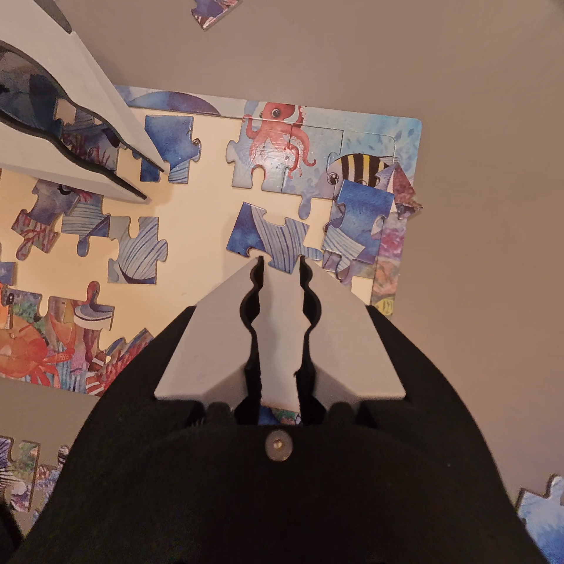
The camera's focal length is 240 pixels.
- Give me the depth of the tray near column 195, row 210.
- 6 inches.
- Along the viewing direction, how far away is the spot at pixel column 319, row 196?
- 6 inches.
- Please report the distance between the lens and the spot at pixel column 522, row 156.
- 6 inches.
